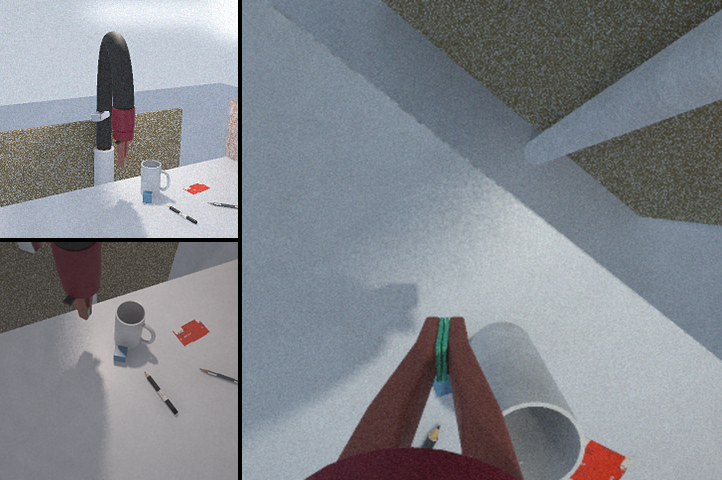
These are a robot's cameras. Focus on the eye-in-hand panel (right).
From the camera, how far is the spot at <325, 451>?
~27.8 cm
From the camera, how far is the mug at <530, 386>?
~18.6 cm
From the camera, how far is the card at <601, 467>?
~32.0 cm
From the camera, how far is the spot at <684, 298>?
~117.1 cm
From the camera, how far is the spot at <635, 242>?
~110.7 cm
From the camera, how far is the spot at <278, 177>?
~22.8 cm
